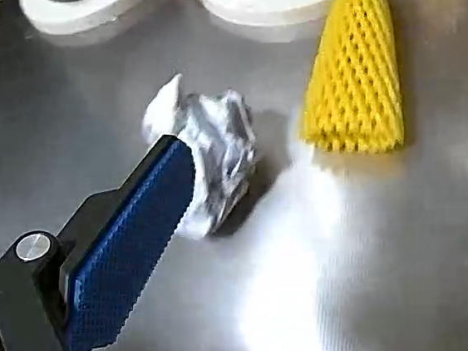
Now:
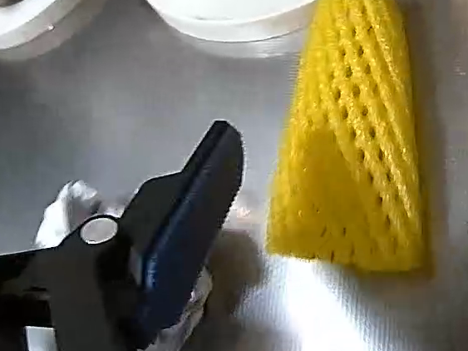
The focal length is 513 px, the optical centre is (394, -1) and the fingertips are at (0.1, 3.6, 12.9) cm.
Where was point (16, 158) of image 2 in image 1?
[63, 124]
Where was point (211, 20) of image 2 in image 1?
[255, 8]
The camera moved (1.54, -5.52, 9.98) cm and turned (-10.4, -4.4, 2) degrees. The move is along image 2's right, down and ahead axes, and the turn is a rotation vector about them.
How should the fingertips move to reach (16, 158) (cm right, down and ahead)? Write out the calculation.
In image 1: (63, 124)
Lens distortion: too large to triangulate
Depth by eye ≈ 19.5 cm
Right of the camera ≈ -18.9 cm
Down from the camera ≈ 7.9 cm
From the fingertips = (right, down, depth) - fingertips = (-18.9, 7.9, 19.5) - (0.1, 3.6, 12.9) = (-19.0, 4.3, 6.6) cm
Would closing now pinch that exact spot? no
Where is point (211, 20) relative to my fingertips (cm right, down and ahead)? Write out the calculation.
In image 1: (255, 8)
Lens distortion: small
Corrected for the turn = (255, 8) rotated by (10.4, 4.4, -2) degrees = (294, -81)
Parallax in y = -81 - 20 = -101 px
Pixels from centre = -81 - (-1) = -80 px
Depth = (focal length · move down - pixels from centre · move ahead) / parallax = (513 · (-5.52) - (-80) · 9.98) / (-101) = (-2831.76 - (-798.4)) / (-101) = -2033.36 / (-101) = 20.1 cm
Right of the camera ≈ -7.5 cm
Down from the camera ≈ 0.9 cm
From the fingertips = (right, down, depth) - fingertips = (-7.5, 0.9, 20.1) - (0.1, 3.6, 12.9) = (-7.6, -2.7, 7.2) cm
Would closing now pinch that exact spot? no
